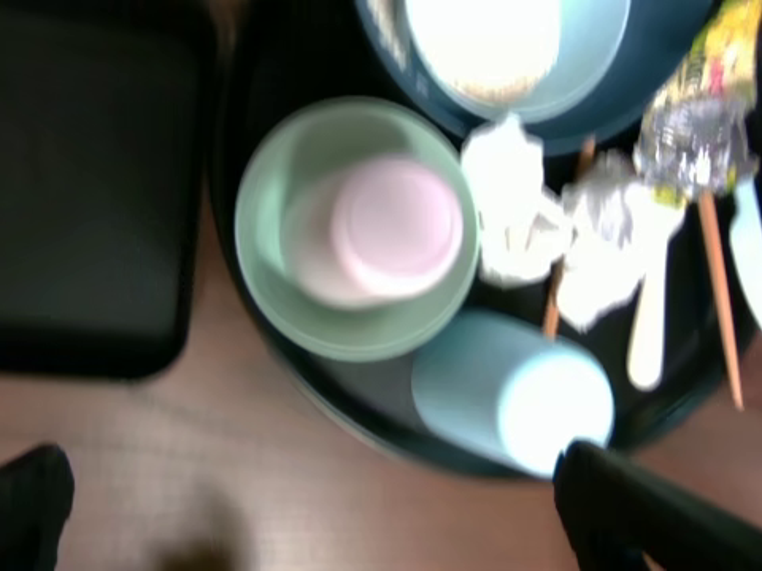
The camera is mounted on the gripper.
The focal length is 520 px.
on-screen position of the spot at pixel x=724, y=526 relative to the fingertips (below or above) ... below
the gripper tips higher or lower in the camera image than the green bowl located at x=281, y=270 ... lower
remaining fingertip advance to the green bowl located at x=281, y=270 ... 157 millimeters
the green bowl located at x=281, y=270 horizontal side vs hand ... left
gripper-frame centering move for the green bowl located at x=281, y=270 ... 16 millimeters left, 31 millimeters down
